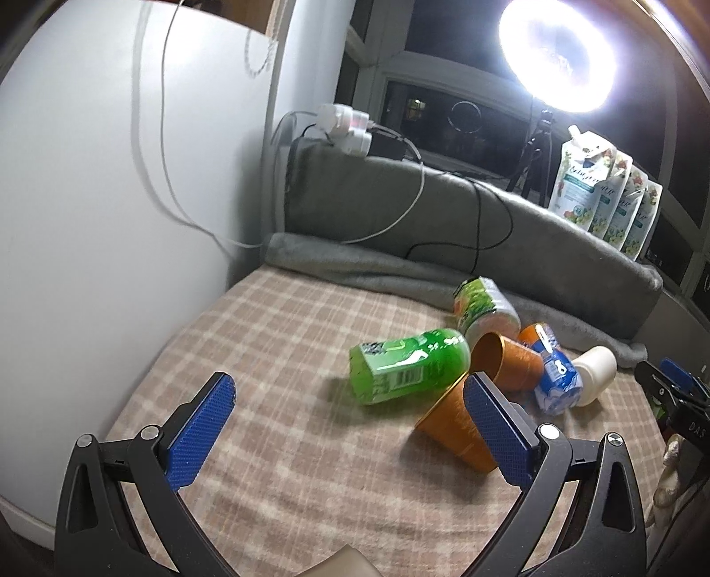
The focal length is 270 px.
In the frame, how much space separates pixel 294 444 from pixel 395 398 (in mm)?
116

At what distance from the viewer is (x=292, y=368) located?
0.936 ft

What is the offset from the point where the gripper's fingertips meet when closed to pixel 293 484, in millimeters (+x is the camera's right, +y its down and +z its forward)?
(-46, 118, 50)

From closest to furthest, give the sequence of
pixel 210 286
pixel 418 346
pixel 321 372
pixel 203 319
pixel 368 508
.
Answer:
pixel 368 508
pixel 418 346
pixel 321 372
pixel 203 319
pixel 210 286

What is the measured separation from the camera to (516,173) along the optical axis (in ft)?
1.397

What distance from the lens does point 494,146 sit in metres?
0.944

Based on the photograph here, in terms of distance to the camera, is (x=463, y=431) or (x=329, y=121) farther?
(x=329, y=121)

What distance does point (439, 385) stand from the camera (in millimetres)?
261

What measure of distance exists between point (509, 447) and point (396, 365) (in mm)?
175

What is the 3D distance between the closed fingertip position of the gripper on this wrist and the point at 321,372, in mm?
166

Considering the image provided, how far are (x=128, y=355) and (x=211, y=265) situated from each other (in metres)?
0.194

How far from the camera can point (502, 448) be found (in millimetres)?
70

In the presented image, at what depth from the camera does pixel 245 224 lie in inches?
17.90

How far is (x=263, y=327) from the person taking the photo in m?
0.330

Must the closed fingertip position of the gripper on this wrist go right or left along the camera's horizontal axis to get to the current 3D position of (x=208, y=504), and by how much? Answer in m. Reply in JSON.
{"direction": "left", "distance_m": 0.110}

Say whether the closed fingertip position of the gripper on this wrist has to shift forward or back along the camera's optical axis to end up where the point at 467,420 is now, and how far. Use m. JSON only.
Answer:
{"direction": "forward", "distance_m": 0.067}

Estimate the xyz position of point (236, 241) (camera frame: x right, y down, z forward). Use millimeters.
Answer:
(-198, -94, 442)

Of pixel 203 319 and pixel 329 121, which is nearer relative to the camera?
pixel 203 319

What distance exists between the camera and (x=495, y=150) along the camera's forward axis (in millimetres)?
954

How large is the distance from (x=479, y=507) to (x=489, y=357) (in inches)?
7.38

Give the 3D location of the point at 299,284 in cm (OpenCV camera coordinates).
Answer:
(-7.9, -1.7, 42.0)

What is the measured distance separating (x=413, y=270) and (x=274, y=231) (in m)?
0.263

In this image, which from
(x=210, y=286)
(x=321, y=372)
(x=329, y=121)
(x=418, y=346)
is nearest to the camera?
(x=418, y=346)

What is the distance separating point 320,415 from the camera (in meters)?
0.242

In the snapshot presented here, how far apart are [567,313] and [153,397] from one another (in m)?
0.657

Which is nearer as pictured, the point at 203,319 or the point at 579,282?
the point at 203,319

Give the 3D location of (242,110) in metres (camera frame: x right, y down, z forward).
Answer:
(-0.163, -0.281, 0.322)
